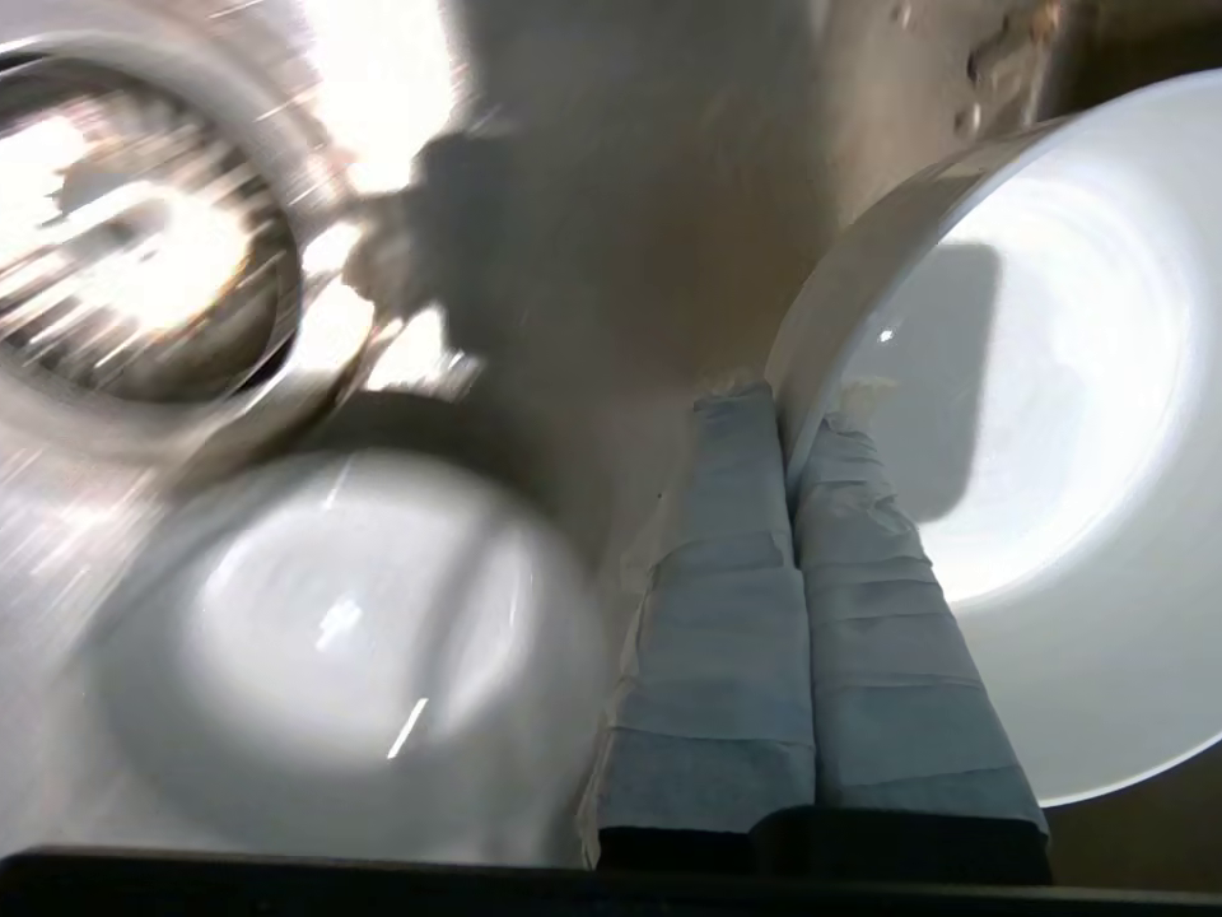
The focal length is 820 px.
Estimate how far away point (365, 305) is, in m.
0.21
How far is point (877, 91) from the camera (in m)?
0.23
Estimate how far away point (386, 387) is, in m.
0.22
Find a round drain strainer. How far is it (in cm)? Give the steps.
Location: (159, 265)
Opposite edges: (52, 379), (169, 94)
Span in the image = sqrt((169 - 52)**2 + (379 - 94)**2) = 308 px
Real span ~ 7.6 cm
Depth = focal length * real span / span in the image = 820 * 7.6 / 308 = 20.2 cm
